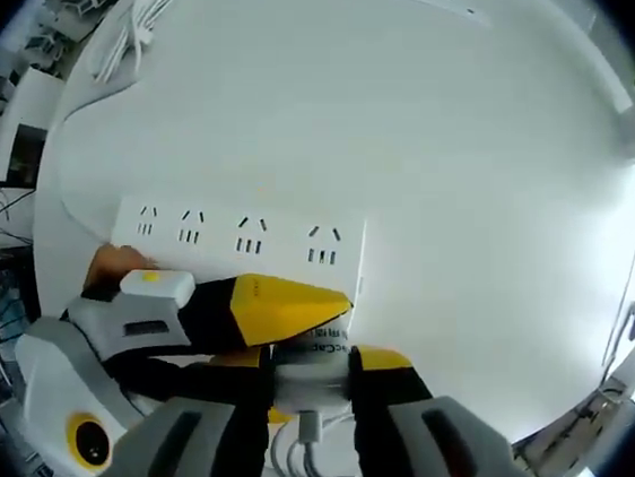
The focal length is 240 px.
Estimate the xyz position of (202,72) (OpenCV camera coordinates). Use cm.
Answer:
(-11.0, -16.3, 17.1)

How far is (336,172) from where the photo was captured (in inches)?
6.61

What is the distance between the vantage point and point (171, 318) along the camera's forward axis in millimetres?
75

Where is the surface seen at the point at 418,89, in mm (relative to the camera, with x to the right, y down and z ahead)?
(87, -127, 161)

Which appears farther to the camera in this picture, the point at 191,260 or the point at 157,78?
the point at 157,78

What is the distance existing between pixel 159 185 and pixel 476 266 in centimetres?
28.0

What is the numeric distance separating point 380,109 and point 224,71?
14.6cm

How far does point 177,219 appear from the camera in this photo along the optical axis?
0.149 m

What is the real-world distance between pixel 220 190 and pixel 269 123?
0.065 meters

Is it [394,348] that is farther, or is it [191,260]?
[394,348]

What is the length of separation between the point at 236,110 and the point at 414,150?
14.7 centimetres

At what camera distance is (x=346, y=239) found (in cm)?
14.4

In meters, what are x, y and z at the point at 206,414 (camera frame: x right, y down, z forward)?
(-0.032, 0.051, 0.049)

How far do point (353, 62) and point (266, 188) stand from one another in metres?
0.134

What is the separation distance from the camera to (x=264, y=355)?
9.3 cm

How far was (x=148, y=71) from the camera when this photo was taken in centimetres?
17.5

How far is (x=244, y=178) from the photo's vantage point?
0.172 m

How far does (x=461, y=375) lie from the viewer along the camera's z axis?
166 mm

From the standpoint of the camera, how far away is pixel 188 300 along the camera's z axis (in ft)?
0.264

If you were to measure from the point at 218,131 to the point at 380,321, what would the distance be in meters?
0.200
